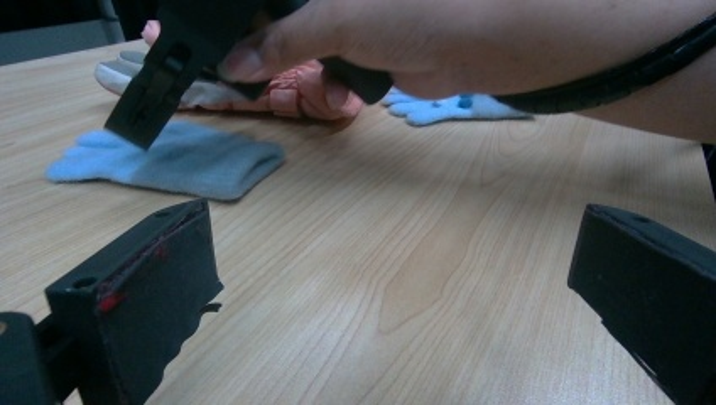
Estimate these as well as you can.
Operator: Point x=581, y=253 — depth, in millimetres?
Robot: 88 mm
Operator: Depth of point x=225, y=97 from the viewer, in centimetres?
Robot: 27.9 cm
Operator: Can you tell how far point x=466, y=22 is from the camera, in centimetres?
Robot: 16.2 cm
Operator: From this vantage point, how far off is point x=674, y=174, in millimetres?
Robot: 255 mm
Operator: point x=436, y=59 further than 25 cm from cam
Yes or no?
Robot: no
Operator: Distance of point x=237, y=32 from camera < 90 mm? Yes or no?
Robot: no
